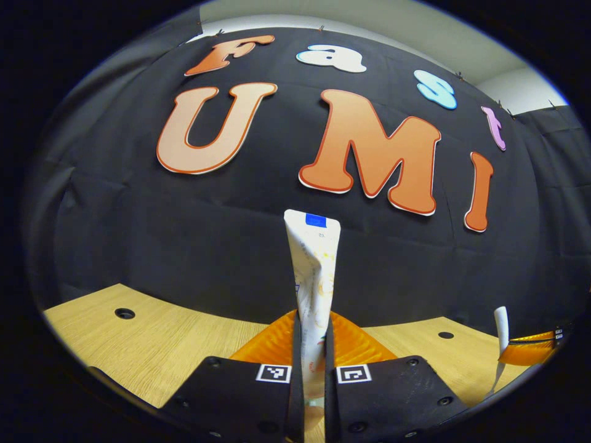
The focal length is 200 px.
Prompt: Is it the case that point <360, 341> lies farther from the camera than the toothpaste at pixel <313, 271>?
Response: No

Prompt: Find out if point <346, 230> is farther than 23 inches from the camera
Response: No

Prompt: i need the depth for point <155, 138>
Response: 16.6 inches

